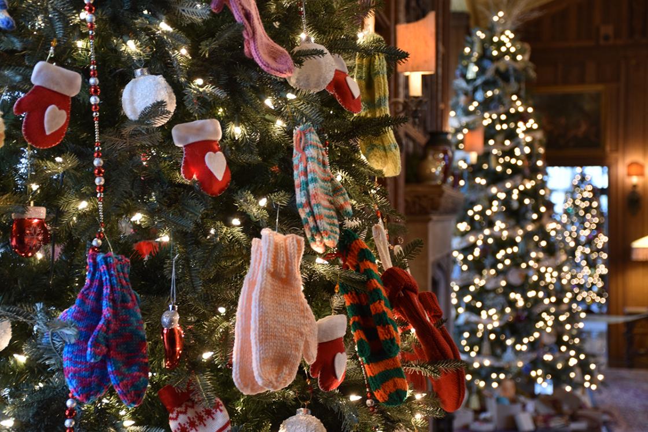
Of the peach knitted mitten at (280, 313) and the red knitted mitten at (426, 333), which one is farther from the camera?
Looks like the red knitted mitten.
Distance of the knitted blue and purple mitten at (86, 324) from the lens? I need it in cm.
Close to 116.6 cm.
